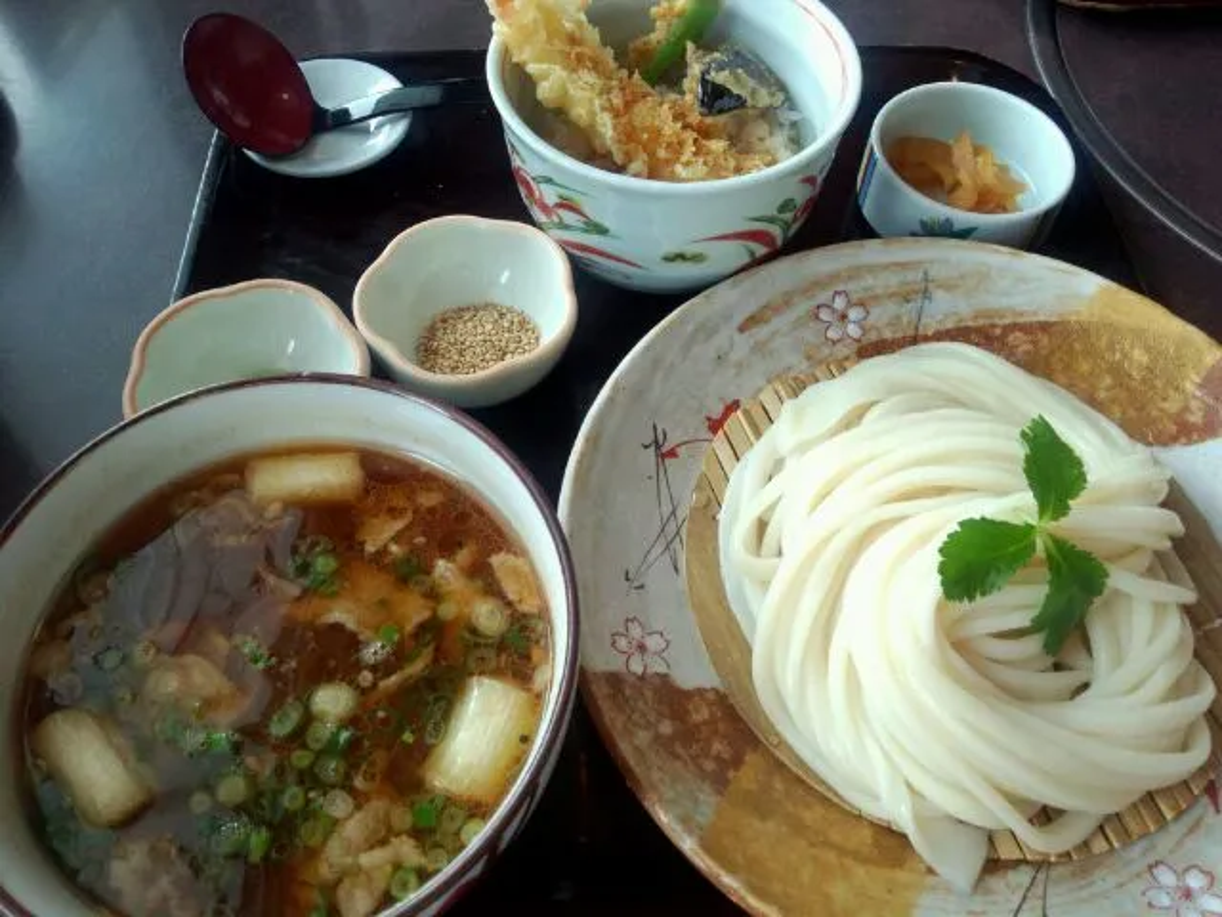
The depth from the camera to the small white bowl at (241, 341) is 593mm.
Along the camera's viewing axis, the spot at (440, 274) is 613mm out.
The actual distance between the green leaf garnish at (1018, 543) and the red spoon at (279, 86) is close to 371mm.
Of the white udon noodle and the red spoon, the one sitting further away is the red spoon.
